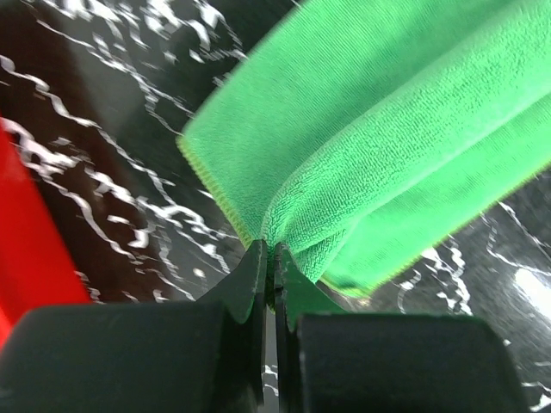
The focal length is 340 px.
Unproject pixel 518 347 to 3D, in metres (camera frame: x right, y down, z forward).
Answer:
(0.175, 0.099, 0.240)

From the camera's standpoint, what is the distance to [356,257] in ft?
0.703

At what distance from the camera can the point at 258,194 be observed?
18.3cm

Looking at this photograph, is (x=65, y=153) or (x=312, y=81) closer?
(x=312, y=81)

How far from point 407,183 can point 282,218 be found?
0.188 ft

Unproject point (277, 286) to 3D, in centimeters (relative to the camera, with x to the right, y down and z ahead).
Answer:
(0.0, 2.1, 9.3)

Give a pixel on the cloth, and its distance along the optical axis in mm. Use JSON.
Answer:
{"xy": [379, 146], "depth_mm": 143}

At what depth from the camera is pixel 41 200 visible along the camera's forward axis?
0.771 ft

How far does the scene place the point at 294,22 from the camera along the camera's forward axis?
185 mm

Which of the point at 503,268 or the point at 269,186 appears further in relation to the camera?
the point at 503,268

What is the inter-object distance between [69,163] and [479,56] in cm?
24.5

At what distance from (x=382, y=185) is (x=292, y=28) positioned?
0.344 ft

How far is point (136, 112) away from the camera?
0.213 meters

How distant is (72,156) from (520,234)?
30.1 centimetres

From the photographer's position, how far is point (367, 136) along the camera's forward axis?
0.471 feet

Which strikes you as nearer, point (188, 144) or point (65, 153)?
point (188, 144)

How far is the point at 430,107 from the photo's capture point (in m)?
0.141

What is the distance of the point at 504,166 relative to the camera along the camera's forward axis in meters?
0.193
